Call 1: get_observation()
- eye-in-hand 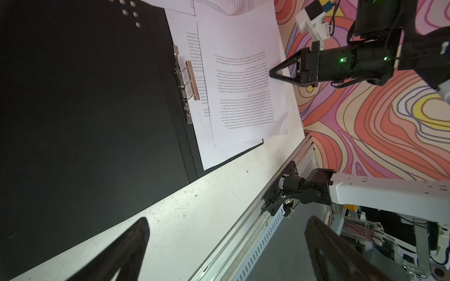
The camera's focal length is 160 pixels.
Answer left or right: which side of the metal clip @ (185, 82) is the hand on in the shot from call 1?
Right.
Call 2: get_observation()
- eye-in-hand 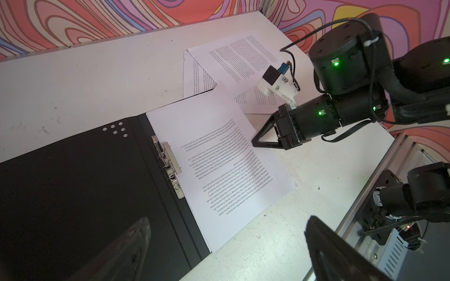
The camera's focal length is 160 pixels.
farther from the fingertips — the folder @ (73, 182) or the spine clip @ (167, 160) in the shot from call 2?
The folder.
